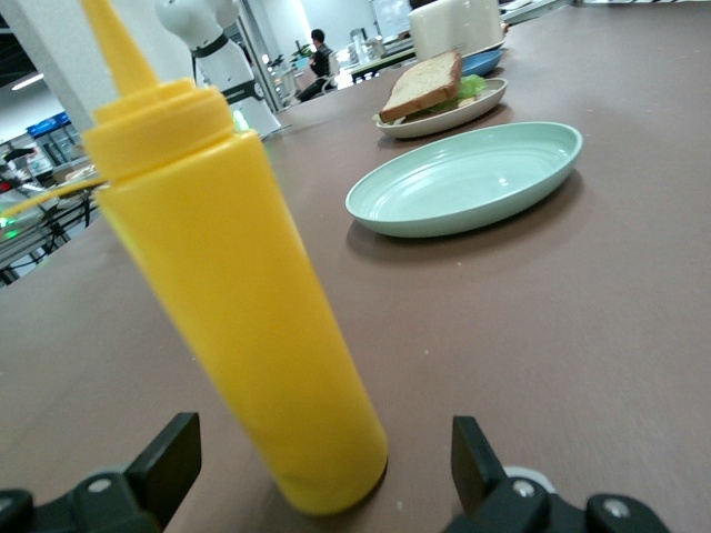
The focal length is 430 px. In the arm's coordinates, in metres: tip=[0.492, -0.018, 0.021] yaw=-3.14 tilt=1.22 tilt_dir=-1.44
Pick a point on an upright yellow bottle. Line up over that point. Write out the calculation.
Upright yellow bottle: at (229, 288)
Where the gripper would land: (329, 424)
Gap right in the picture ≈ 0.004 m
Gap up in the picture ≈ -0.020 m (as if seen from straight overhead; perspective puts the point's pixel above the landing spot)
Picture right, in the arm's axes = (cos(yaw), sin(yaw)) = (cos(-3.14), sin(-3.14)) = (-1.000, -0.002)
Picture up, in the arm's axes = (-sin(yaw), cos(yaw)) = (0.002, -1.000)
Move = gap right × picture right + gap up × picture up = 0.004 × (-1.000, -0.002) + (-0.020) × (0.002, -1.000) = (-0.004, 0.020) m
Goal = tip + move = (0.492, -0.018) + (-0.004, 0.020) = (0.488, 0.002) m
Distance to move = √((-0.004)² + 0.020²) = 0.02040 m
Already lined up (within 0.02 m)? 0.02040 ≥ 0.02, so no
